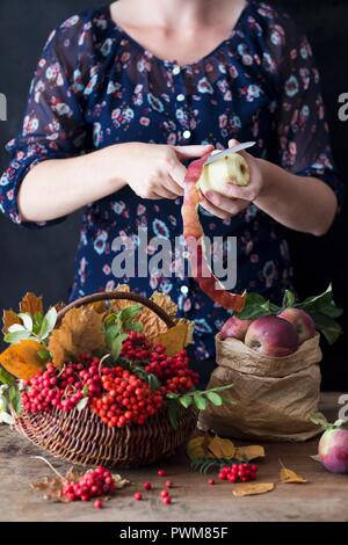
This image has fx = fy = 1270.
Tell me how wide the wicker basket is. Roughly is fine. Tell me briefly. Looks like 0.2 meters.
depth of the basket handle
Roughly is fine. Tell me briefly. Close to 1.8 meters.
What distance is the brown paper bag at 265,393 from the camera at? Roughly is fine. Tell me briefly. Depth: 1.8 meters.
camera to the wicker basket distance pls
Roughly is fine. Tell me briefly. Looks like 1.7 meters.
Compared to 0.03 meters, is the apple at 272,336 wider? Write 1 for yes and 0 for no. 1
